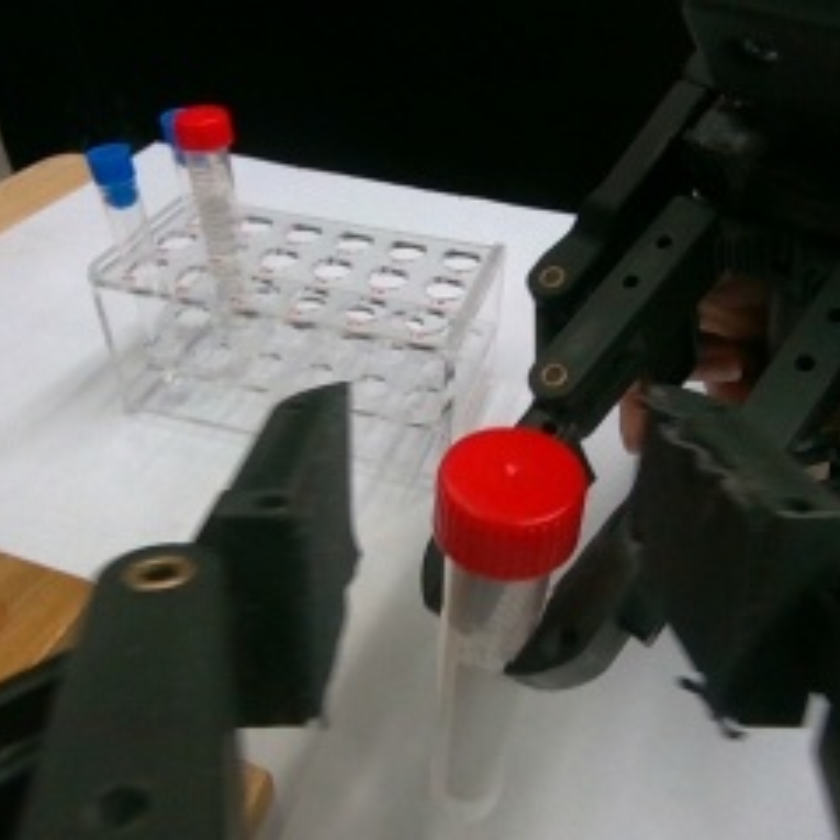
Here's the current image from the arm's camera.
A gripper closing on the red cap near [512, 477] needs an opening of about 0.020 m.
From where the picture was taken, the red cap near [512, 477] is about 0.106 m away.
